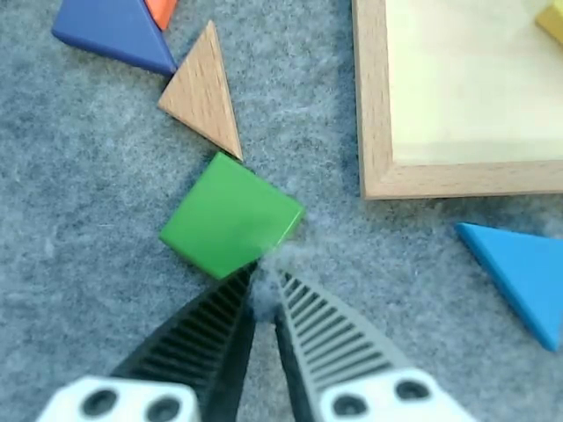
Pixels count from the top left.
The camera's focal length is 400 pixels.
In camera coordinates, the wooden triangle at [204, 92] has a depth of 134 millimeters.
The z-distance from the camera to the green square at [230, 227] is 129 millimeters.
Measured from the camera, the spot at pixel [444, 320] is 132 millimeters away.
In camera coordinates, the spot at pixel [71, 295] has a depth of 140 millimeters.
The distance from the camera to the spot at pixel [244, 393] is 133 millimeters.
